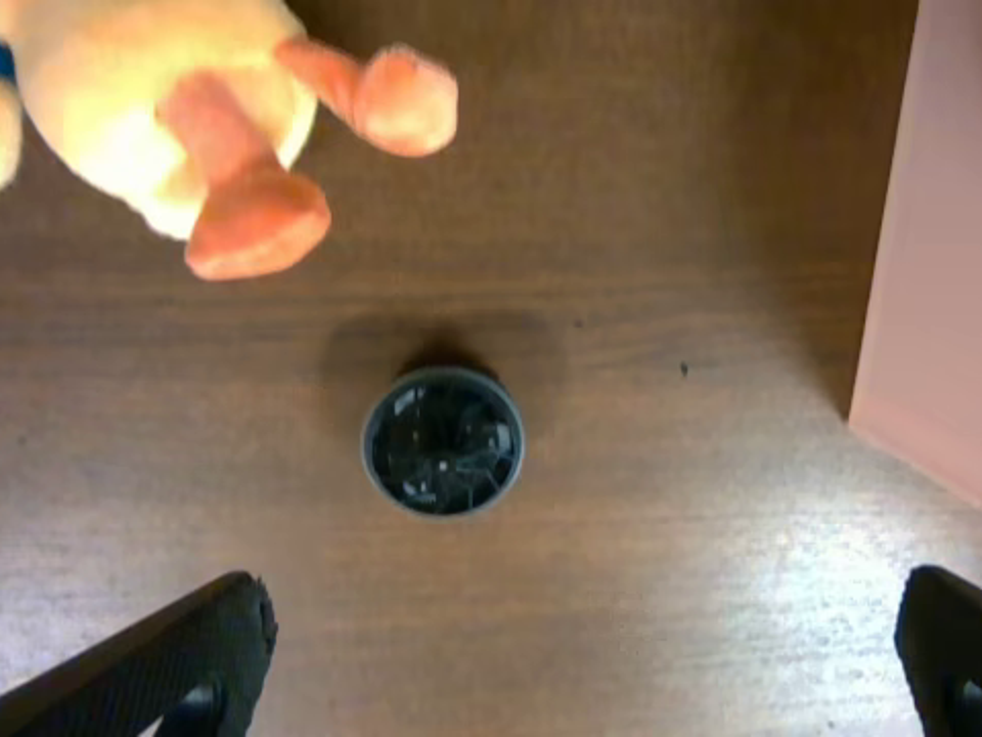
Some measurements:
* **camera-to-yellow plush duck located at (170, 91) distance (cm):** 14.7
* **sideways offset of the yellow plush duck located at (170, 91) from fingertips (cm; use signs: + is left):** 9.3
* **the yellow plush duck located at (170, 91) above/below tool axis (wrist cam) (cm; count down as positive):** -6.4
